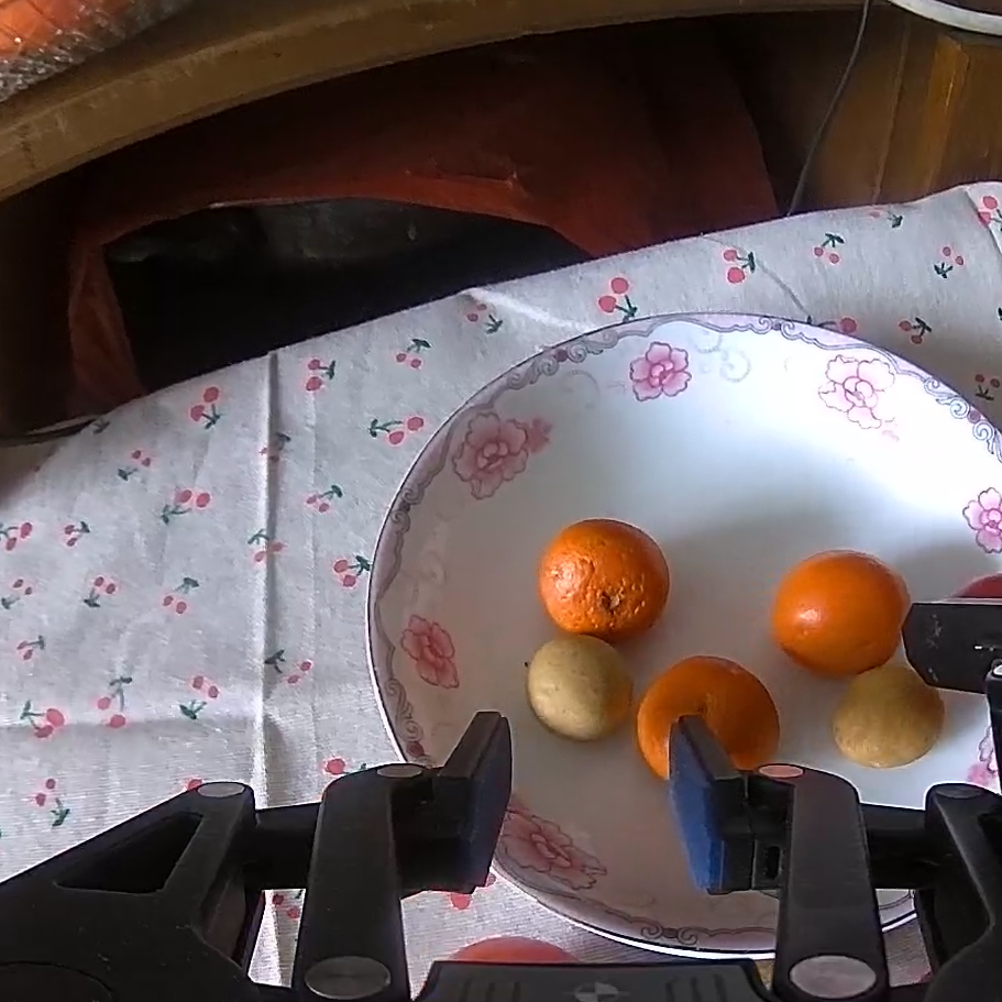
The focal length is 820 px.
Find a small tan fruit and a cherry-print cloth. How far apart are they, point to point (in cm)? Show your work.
Small tan fruit: pixel (575, 683), depth: about 19.2 cm
Cherry-print cloth: pixel (147, 614), depth: about 23.6 cm
Gap in the image plane: about 14.0 cm
Depth gap = 23.6 - 19.2 = 4.4 cm
Distance = sqrt(gap in the image plane^2 + depth gap^2) = sqrt(14.0^2 + 4.4^2) = 14.7 cm
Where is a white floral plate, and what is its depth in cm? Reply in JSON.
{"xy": [759, 444], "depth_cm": 25.1}
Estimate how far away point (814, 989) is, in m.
0.059
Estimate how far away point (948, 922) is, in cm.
7.7
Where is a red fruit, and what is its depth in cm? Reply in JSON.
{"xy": [997, 579], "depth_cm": 16.7}
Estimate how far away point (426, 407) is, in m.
0.280
